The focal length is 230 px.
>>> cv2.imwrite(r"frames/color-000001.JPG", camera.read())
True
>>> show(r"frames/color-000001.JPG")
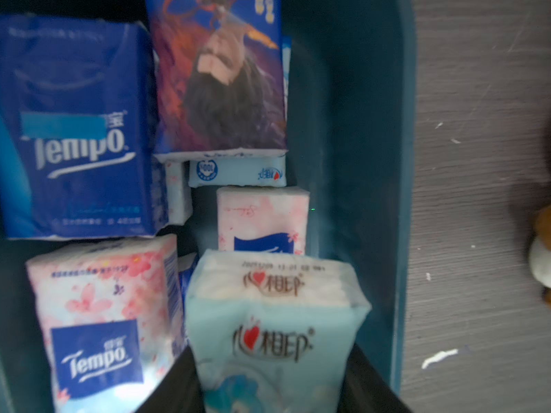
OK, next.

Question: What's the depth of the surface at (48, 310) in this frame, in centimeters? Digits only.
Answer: 8.5

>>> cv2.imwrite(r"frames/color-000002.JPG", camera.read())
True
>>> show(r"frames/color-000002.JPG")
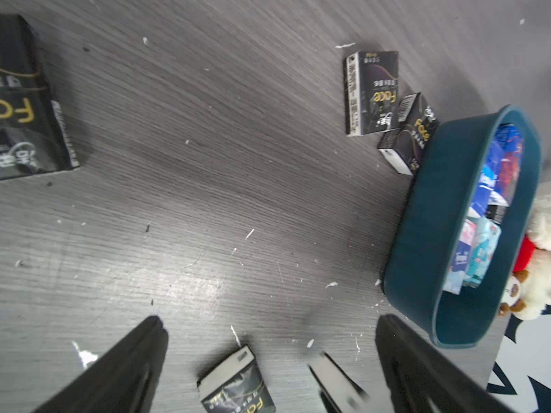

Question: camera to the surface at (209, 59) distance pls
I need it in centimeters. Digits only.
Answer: 14.8

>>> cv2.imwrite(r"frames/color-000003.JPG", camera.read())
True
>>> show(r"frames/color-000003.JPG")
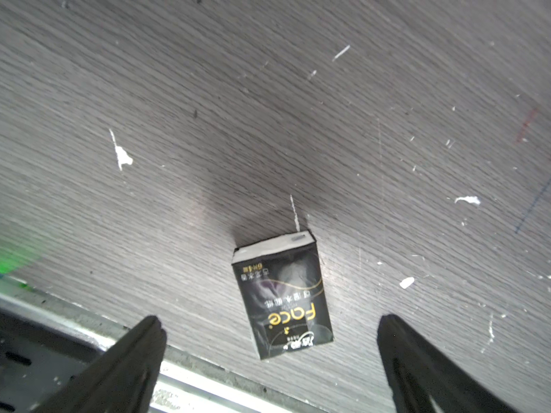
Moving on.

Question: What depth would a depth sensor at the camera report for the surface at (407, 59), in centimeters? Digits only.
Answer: 12.1

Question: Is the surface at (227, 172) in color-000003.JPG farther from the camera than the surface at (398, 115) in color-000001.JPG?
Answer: yep

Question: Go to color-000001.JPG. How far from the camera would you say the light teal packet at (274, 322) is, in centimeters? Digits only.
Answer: 5.7

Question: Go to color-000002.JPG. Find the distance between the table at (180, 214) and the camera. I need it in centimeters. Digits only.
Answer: 15.7

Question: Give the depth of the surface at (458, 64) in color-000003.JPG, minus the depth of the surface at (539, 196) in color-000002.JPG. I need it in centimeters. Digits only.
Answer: -30.2

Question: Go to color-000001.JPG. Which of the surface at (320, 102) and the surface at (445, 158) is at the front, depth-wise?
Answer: surface at (320, 102)

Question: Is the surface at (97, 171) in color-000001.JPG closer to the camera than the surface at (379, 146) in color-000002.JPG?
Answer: yep

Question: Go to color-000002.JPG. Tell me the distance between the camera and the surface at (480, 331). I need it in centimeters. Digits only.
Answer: 29.6

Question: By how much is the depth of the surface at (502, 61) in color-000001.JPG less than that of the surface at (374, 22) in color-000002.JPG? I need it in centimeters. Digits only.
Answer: 4.4

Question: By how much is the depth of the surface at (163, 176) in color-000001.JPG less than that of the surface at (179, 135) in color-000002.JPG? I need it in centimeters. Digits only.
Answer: 5.1

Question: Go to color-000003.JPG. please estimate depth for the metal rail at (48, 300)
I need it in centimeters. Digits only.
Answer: 14.1

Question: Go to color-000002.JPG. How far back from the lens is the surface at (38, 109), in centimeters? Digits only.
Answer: 9.8

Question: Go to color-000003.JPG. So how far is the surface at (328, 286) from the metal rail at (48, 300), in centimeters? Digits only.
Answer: 17.8

